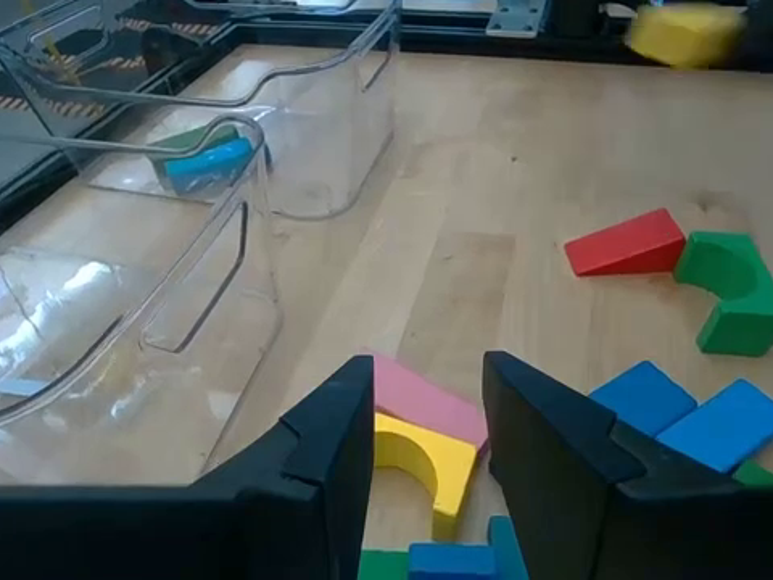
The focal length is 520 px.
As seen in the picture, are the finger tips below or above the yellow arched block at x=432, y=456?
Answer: Above
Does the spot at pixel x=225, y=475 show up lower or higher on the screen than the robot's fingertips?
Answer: Lower
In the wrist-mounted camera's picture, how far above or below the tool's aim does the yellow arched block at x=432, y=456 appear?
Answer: Down by 2.6 inches
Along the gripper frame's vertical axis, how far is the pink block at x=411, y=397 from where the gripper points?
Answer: Down by 2.5 inches
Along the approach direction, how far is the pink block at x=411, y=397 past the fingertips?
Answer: Approximately 4.1 inches
